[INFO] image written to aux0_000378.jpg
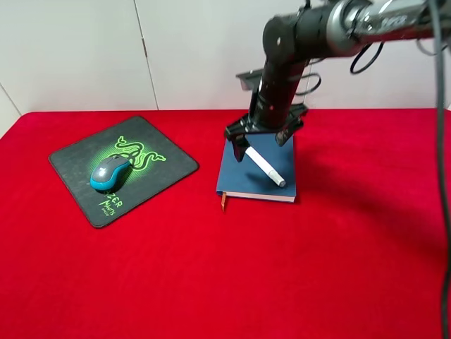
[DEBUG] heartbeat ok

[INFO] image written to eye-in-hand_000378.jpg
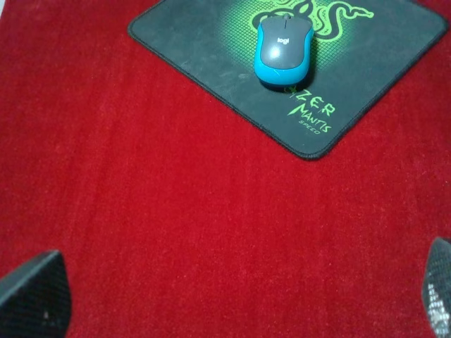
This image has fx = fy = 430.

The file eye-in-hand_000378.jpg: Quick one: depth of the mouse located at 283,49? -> 417 millimetres.
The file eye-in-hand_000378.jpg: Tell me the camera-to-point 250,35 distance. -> 477 millimetres.
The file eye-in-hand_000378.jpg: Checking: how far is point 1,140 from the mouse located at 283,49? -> 288 millimetres.
